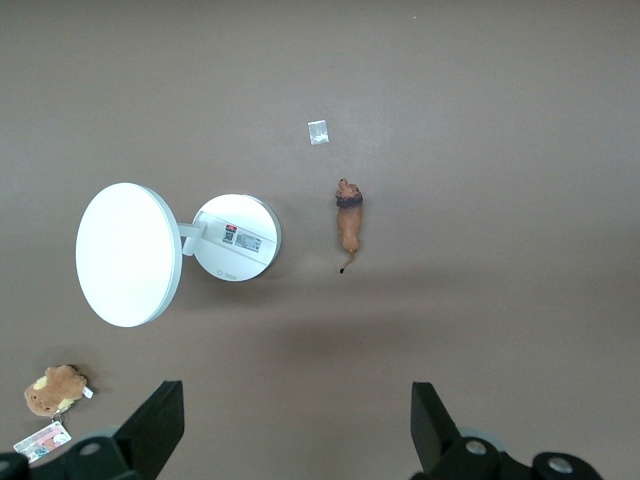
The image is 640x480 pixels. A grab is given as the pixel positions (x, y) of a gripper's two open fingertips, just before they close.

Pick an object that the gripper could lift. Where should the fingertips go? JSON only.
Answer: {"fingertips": [[329, 216], [368, 216]]}

